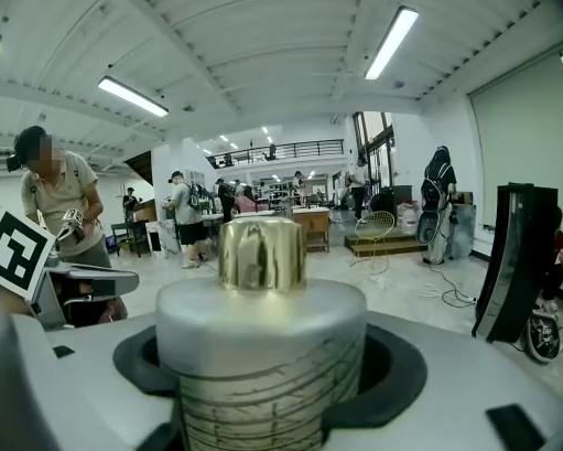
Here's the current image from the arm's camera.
**From where the camera is, is pixel (x=162, y=195) the more distant one compared to pixel (x=195, y=229)? Write 1 for yes and 0 for no.**
1

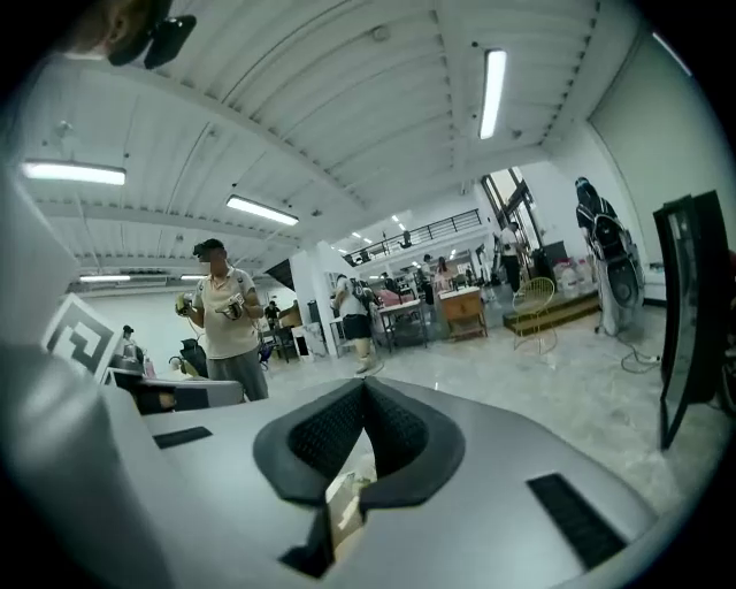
**From where the camera is, is pixel (x=328, y=335) the more distant one compared to pixel (x=480, y=150)? Write 1 for yes and 0 for no.**
1

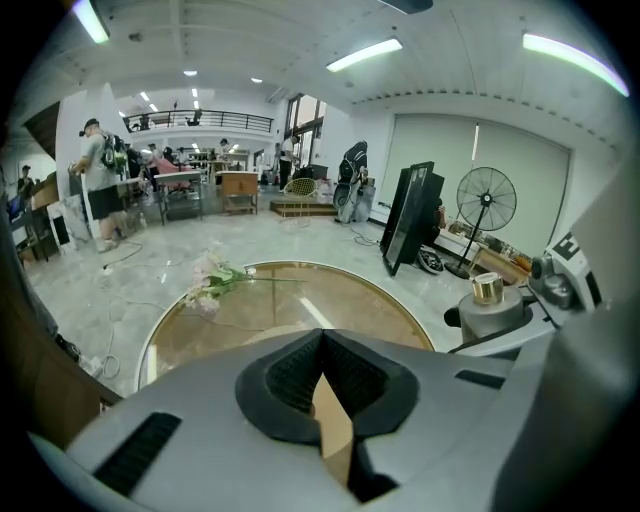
**From where the camera is, is pixel (x=242, y=222) the more distant one compared to pixel (x=409, y=188)? Write 1 for yes and 0 for no.**
1

